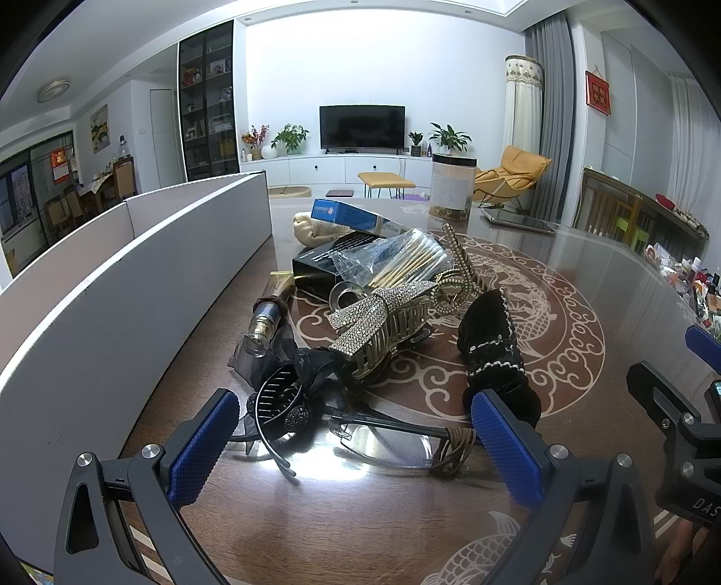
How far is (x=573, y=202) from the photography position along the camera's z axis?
5.367ft

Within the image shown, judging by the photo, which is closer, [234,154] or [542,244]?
[542,244]

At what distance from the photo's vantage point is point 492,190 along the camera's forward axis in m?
1.519

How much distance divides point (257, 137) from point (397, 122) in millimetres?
1418

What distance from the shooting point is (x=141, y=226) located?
33.8 centimetres

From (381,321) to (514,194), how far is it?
201.0 centimetres

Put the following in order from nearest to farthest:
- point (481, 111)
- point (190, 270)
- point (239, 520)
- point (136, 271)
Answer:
point (239, 520)
point (136, 271)
point (190, 270)
point (481, 111)

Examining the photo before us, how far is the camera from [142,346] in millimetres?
131

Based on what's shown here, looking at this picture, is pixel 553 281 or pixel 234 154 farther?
pixel 234 154

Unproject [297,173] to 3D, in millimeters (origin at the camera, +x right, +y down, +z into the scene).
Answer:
(-575, -1416, 2422)

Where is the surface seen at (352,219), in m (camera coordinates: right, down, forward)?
(-0.003, -0.091, 0.248)

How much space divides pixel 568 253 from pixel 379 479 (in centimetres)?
40.6

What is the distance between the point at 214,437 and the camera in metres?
0.077

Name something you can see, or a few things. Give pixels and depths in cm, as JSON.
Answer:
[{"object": "table", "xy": [563, 288], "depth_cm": 23.3}, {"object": "white box wall", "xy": [135, 288], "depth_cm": 12.1}]

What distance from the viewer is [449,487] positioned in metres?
0.108

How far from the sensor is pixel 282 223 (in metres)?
0.389

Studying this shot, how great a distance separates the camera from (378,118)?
6.831 ft

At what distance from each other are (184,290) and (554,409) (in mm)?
258
